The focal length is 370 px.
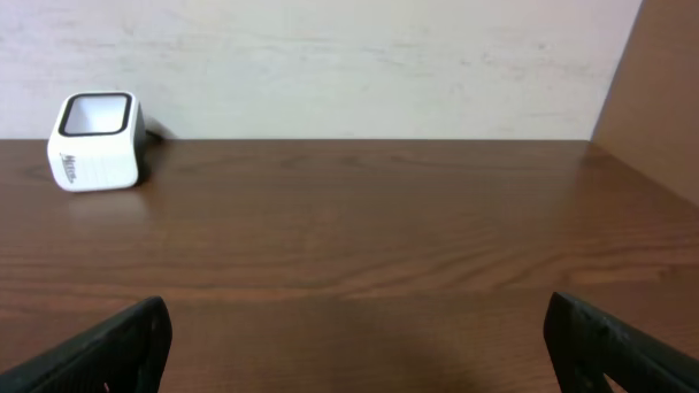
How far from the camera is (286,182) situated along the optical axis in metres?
0.485

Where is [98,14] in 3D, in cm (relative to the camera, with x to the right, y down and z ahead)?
(-33.0, -24.0, 48.5)

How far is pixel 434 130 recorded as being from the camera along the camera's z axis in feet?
2.050

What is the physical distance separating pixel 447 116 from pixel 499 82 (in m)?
0.096

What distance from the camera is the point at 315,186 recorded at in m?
0.479

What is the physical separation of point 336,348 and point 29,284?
0.268 meters

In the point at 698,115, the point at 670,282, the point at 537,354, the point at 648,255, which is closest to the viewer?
the point at 537,354

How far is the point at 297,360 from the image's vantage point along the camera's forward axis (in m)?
0.264

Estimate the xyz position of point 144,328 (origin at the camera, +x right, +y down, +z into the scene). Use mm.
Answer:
(-46, 29, 83)

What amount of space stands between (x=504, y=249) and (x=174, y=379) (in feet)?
1.033

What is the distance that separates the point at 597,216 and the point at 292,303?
0.380m

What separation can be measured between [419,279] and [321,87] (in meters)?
0.349

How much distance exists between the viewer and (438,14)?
533mm

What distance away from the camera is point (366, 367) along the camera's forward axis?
262 mm

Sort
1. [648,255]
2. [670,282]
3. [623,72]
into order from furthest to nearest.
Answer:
[623,72], [648,255], [670,282]

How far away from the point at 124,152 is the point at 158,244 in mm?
137

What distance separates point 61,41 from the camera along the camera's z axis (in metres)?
0.496

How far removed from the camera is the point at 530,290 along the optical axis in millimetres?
335

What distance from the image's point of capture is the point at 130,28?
49.8 centimetres

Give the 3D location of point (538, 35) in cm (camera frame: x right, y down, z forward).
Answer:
(28.9, -24.7, 56.3)

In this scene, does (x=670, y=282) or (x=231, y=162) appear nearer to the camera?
(x=670, y=282)

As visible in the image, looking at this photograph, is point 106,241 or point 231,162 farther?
point 231,162

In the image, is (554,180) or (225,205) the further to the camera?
(554,180)
